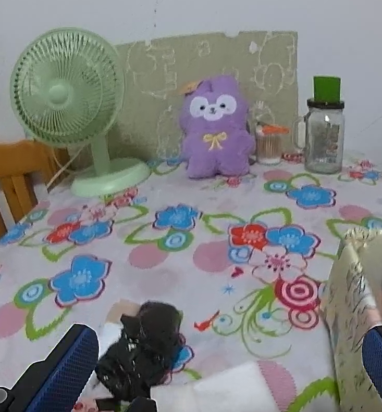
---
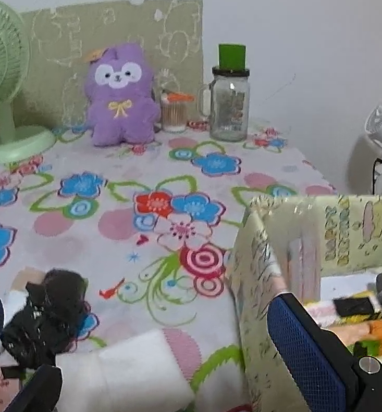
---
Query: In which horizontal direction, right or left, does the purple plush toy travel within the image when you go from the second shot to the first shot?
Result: right
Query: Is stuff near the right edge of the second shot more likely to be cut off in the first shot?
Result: yes
